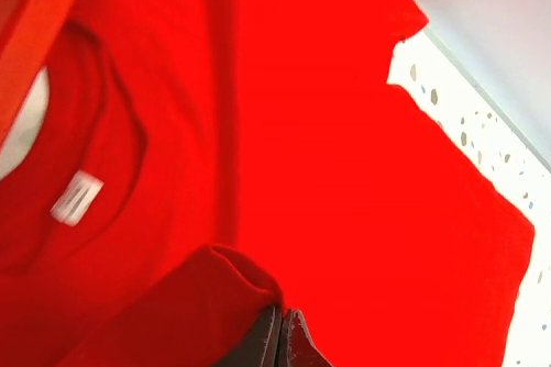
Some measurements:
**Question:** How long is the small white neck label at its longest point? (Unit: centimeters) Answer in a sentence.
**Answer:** Based on the photo, the length of the small white neck label is estimated at 2.9 cm.

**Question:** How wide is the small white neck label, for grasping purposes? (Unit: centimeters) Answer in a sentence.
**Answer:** The true width of the small white neck label is 1.4 cm.

